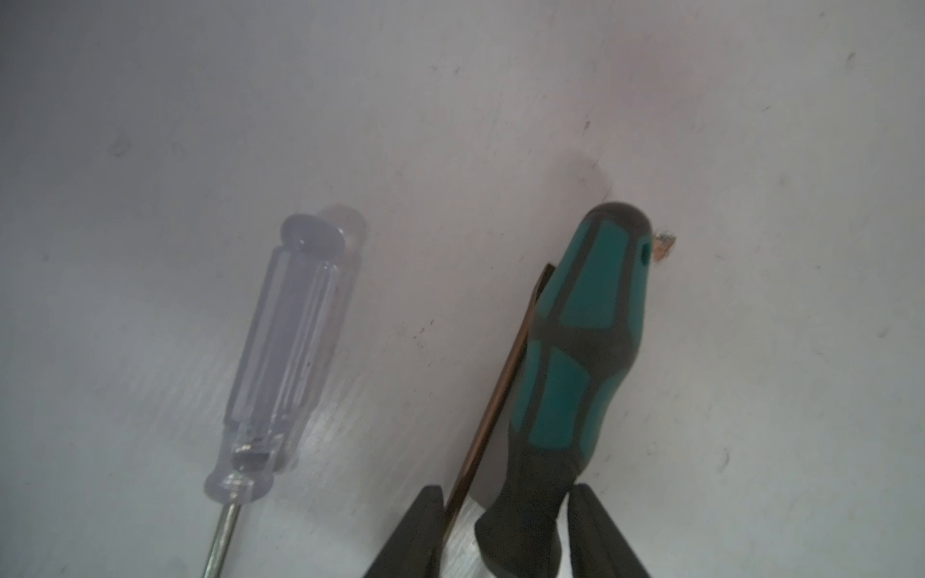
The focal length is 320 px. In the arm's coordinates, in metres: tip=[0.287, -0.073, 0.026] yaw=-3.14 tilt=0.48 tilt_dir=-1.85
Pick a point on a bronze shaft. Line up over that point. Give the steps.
Bronze shaft: at (500, 380)
Going straight down, the gripper lands at: (478, 468)
Error right in the picture ≈ 0.007 m
Error up in the picture ≈ 0.027 m
Picture right, in the arm's axes = (cos(yaw), sin(yaw)) = (cos(-3.14), sin(-3.14)) = (-1.000, -0.002)
Picture up, in the arm's axes = (-sin(yaw), cos(yaw)) = (0.002, -1.000)
Move = error right × picture right + error up × picture up = 0.007 × (-1.000, -0.002) + 0.027 × (0.002, -1.000) = (-0.007, -0.027) m
Goal = tip + move = (0.287, -0.073) + (-0.007, -0.027) = (0.280, -0.100) m
Distance to move = √((-0.007)² + (-0.027)²) = 0.028 m
Lined up before the move (within 0.02 m)? 0.028 ≥ 0.02, so no
